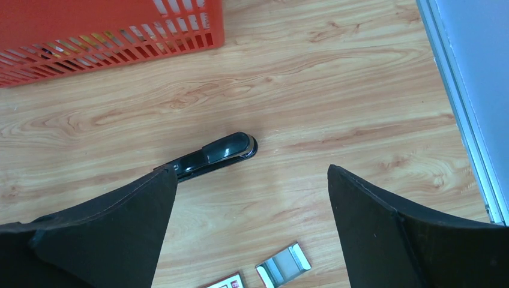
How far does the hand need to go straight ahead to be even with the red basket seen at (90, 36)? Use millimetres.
About 219 mm along the axis.
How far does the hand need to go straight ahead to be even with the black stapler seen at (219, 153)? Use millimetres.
About 120 mm along the axis.
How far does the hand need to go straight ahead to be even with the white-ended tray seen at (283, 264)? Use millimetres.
About 17 mm along the axis.
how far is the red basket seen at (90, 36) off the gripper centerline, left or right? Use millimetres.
About 199 mm left.
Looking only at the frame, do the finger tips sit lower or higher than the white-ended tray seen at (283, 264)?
In the frame, the finger tips appear higher than the white-ended tray seen at (283, 264).
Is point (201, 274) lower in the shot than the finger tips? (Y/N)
Y.
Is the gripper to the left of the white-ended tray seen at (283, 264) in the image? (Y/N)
Y.
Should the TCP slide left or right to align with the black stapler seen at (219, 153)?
Left, judging by the image.
